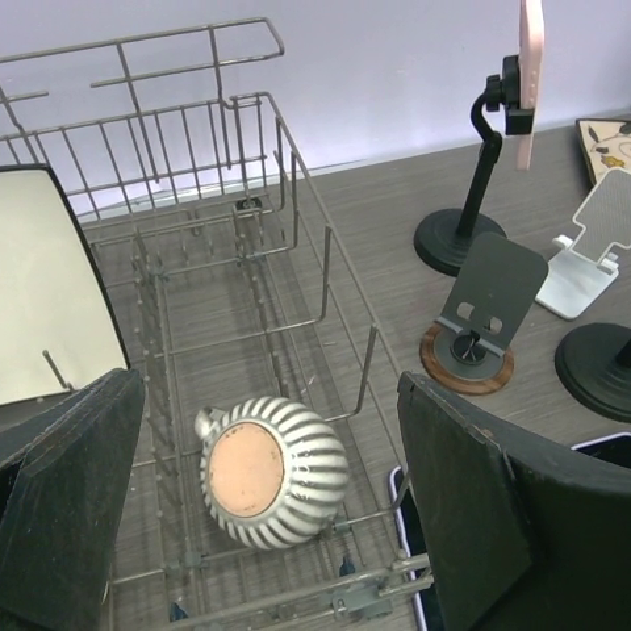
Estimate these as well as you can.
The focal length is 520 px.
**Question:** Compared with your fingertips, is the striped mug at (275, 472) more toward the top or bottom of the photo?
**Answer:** Bottom

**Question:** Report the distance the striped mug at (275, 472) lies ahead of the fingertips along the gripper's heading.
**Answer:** 1.9 inches

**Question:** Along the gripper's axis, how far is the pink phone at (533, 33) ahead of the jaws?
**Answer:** 13.4 inches

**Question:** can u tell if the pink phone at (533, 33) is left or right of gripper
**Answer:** Right

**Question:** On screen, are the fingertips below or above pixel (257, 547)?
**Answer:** Above

